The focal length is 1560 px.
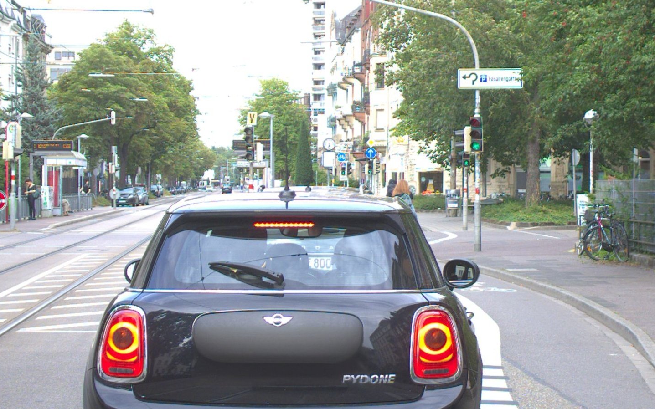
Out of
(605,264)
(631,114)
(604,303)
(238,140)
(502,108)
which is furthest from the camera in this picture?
(238,140)

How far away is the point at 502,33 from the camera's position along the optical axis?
55674mm

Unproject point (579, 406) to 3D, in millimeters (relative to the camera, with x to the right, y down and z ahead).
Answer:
(1751, 1398, 10856)

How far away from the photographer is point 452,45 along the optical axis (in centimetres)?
6079

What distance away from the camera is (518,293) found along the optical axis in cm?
2185

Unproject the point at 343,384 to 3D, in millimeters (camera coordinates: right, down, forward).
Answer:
(66, 710, 6188)

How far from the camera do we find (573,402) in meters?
11.1

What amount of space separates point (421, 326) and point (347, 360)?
35cm

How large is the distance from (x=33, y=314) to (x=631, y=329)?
6932mm

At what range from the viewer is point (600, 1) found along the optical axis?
917 inches

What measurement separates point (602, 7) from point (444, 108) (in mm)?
43049

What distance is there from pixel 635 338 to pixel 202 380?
33.2 ft

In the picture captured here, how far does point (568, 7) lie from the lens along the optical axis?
23.2 m

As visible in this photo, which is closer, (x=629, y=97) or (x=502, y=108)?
(x=629, y=97)

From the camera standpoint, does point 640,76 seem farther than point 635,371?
Yes

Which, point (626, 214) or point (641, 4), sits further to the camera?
point (626, 214)

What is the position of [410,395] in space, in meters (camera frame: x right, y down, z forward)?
(0.33, 0.76, 6.25)

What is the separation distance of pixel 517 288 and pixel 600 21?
400 centimetres

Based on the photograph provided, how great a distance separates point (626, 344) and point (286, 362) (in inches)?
371

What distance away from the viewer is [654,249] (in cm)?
2749

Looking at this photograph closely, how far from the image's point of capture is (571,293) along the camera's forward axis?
20913 mm

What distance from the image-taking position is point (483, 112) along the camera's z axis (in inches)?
2423

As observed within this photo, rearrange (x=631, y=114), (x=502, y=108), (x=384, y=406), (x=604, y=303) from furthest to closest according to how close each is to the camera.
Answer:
1. (x=502, y=108)
2. (x=631, y=114)
3. (x=604, y=303)
4. (x=384, y=406)
